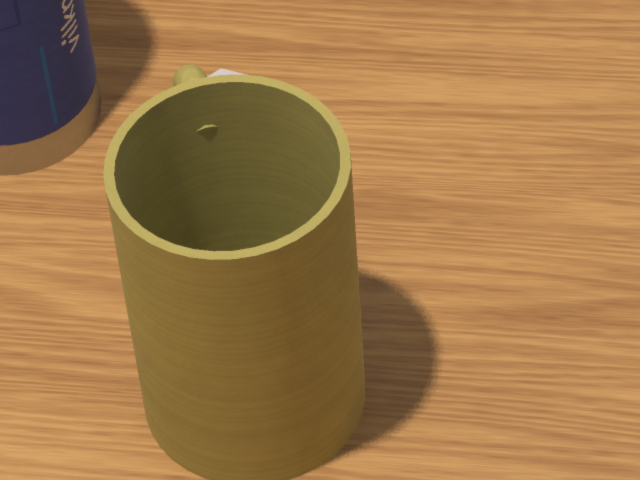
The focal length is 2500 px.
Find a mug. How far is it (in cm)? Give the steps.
Position in the image: (248, 317)
Edge pixels: (121, 279), (357, 264)
Apparent span = √((357 − 121)² + (279 − 264)²) = 236 px
Real span ≈ 6.8 cm
Depth = focal length × real span / apparent span = 2500 × 6.8 / 236 = 72.0 cm
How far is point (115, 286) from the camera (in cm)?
81.7
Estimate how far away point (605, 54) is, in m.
0.873
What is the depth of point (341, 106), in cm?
86.3
